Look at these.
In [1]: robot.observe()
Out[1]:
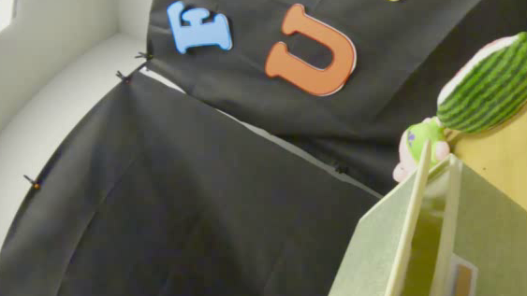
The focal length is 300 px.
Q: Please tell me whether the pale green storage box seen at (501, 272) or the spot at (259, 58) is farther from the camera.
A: the spot at (259, 58)
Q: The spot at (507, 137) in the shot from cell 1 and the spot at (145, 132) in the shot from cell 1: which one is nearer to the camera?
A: the spot at (507, 137) in the shot from cell 1
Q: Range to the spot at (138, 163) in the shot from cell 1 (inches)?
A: 45.5 inches
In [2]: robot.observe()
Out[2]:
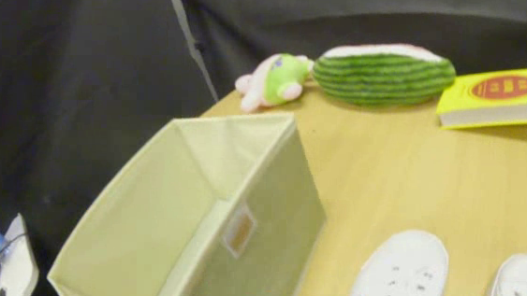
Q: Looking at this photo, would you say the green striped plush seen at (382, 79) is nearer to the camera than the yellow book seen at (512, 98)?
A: no
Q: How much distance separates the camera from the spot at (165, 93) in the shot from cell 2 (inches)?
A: 42.5 inches
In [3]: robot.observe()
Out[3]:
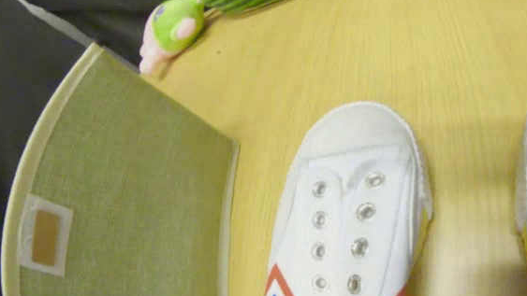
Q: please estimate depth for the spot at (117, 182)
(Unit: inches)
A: 7.1 inches
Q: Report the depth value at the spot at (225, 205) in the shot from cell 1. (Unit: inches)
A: 43.4 inches
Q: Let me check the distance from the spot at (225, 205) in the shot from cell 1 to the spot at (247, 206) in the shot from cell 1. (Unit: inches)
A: 3.4 inches
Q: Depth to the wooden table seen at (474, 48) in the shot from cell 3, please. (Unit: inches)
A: 7.6 inches
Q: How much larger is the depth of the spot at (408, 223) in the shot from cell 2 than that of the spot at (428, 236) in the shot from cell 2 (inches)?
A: 2.6 inches
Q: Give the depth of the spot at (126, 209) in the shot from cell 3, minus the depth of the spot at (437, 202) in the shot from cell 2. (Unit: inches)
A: -6.3 inches
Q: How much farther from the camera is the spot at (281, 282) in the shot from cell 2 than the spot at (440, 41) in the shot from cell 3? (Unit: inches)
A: 2.7 inches
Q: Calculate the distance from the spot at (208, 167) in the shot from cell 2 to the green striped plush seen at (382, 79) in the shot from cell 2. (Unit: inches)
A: 13.8 inches
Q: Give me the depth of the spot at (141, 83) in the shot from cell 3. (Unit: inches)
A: 8.3 inches
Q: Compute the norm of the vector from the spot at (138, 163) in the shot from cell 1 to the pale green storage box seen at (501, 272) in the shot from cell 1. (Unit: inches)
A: 48.1 inches
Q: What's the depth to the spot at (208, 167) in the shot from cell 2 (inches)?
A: 17.3 inches
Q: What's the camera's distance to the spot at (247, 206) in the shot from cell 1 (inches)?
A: 43.4 inches
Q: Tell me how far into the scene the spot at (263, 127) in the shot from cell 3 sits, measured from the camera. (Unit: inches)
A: 11.2 inches
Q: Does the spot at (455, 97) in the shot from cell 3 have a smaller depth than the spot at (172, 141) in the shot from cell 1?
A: yes
